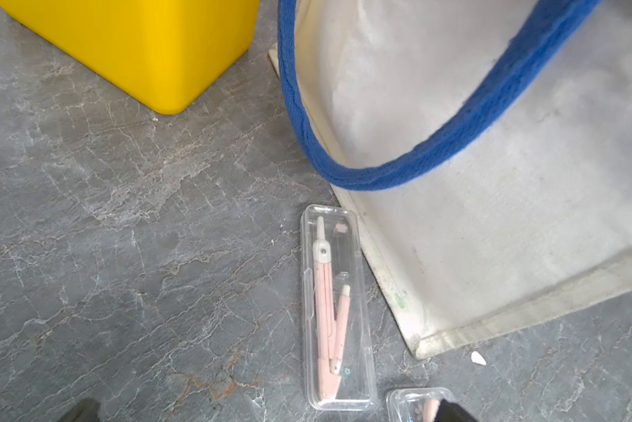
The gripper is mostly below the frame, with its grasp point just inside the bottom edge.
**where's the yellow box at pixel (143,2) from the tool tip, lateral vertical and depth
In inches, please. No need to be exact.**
Left by 3in, up by 4in and forward by 7in.

